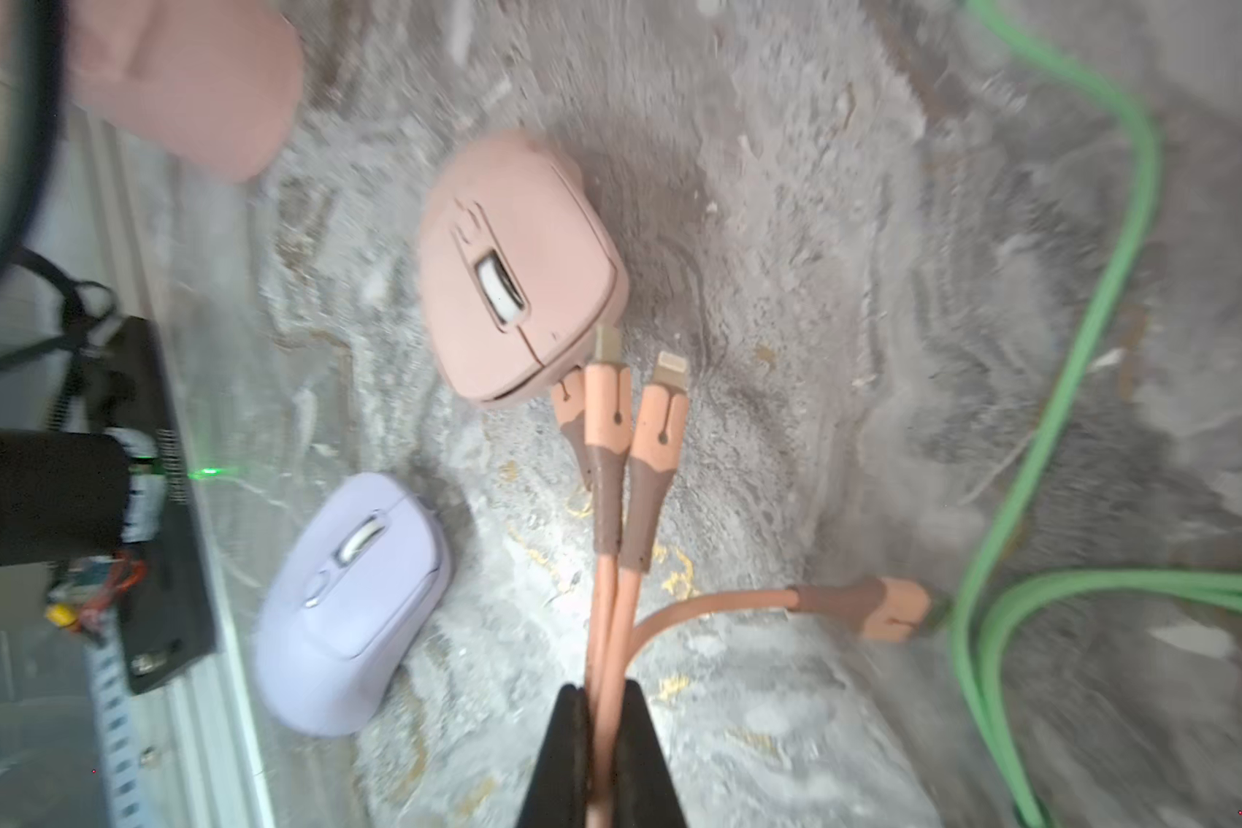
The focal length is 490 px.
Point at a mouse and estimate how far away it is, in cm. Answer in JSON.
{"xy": [360, 585], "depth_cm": 17.2}
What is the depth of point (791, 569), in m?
0.145
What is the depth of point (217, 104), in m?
0.238
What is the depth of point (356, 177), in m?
0.232
